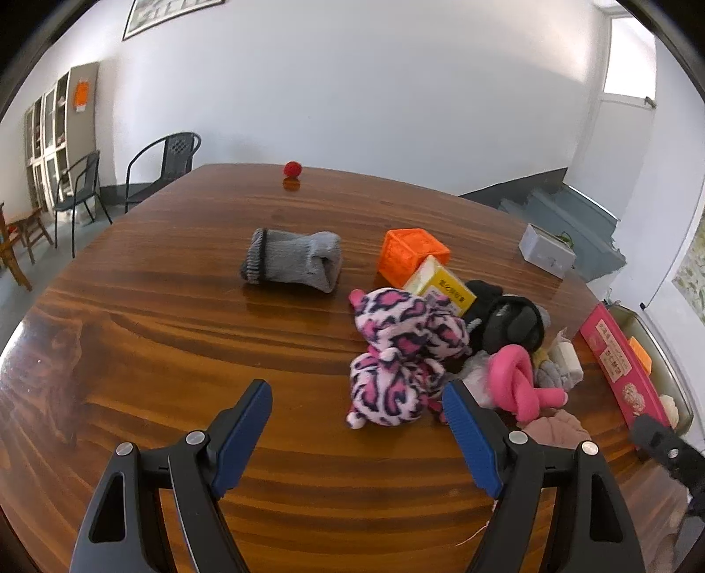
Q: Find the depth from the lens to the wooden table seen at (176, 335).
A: 0.19 m
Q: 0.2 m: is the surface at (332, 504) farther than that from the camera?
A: nope
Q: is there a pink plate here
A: nope
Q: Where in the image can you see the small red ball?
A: (292, 169)
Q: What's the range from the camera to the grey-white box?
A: 0.42 m
